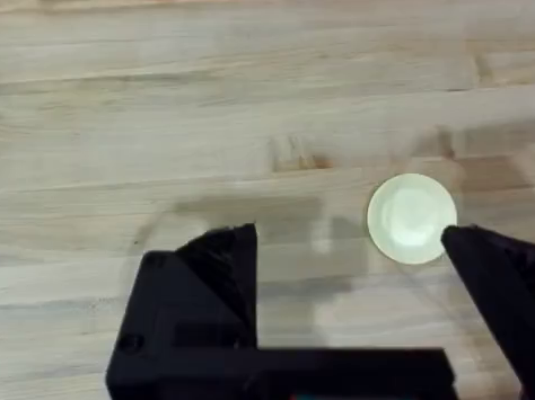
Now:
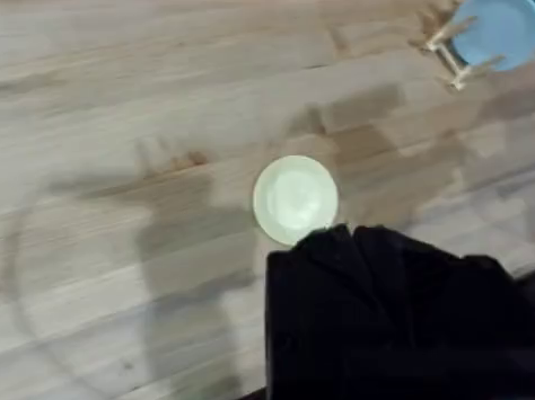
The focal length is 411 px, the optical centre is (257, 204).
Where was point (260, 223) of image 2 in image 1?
[371, 234]
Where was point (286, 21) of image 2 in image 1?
[430, 44]
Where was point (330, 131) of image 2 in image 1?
[459, 156]
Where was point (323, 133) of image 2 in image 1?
[451, 157]
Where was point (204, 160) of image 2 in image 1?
[327, 164]
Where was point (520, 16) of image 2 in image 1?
out of view
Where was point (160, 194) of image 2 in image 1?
[281, 188]
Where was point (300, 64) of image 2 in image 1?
[438, 86]
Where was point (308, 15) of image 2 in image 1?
[454, 40]
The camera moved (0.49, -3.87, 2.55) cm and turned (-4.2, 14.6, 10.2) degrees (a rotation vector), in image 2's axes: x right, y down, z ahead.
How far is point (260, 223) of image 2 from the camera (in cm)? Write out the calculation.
Same point in image 1: (371, 234)
Lens distortion: small
With the camera's turn undone = (371, 234) rotated by (4.2, -14.6, -10.2) degrees = (265, 193)
Parallax in y = 193 − 223 = -30 px
Pixels from centre = 193 − 204 = -11 px
Depth = (focal length × move down − pixels from centre × move ahead) ÷ parallax = (411 × (-3.87) − (-11) × 2.55) ÷ (-30) = (-1590.57 − (-28.05)) ÷ (-30) = -1562.52 ÷ (-30) = 52.1 cm
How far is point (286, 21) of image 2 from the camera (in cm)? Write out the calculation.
Same point in image 1: (430, 44)
Lens distortion: small
With the camera's turn undone = (430, 44) rotated by (4.2, -14.6, -10.2) degrees = (289, 1)
Parallax in y = 1 − 21 = -20 px
Pixels from centre = 1 − 204 = -203 px
Depth = (focal length × move down − pixels from centre × move ahead) ÷ parallax = (411 × (-3.87) − (-203) × 2.55) ÷ (-20) = (-1590.57 − (-517.65)) ÷ (-20) = -1072.92 ÷ (-20) = 53.6 cm
